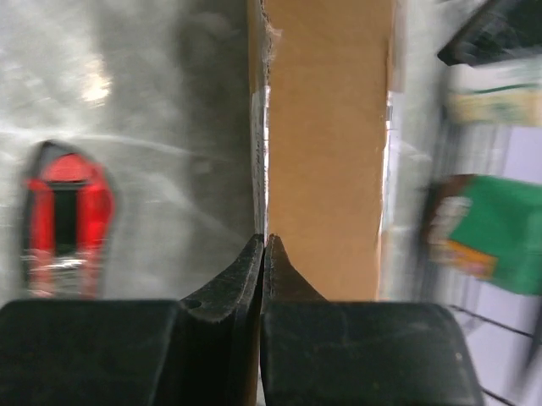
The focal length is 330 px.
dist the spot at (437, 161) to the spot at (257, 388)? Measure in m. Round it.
Straight line: 0.43 metres.
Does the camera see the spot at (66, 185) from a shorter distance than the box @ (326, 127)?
yes
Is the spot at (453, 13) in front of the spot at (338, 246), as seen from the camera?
no
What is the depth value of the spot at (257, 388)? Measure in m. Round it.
It's roughly 0.08 metres from the lens.
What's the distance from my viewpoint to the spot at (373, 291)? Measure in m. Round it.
Close to 0.22 metres.
